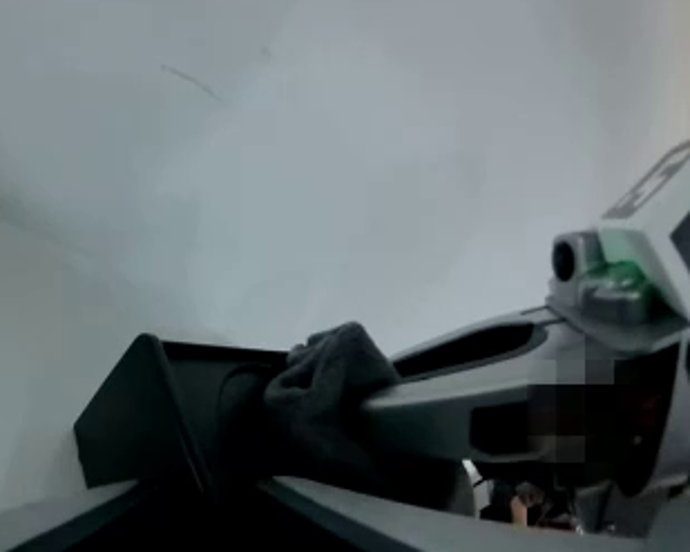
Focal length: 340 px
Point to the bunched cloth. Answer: 329,378
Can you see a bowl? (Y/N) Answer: N
